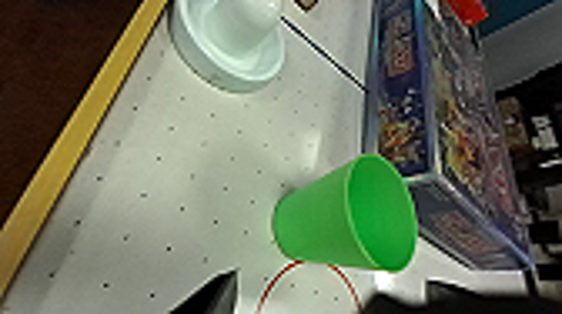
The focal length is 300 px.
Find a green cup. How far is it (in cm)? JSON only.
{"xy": [346, 222], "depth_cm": 17.3}
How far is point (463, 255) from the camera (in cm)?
39.1
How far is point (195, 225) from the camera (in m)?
0.202
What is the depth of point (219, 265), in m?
0.204
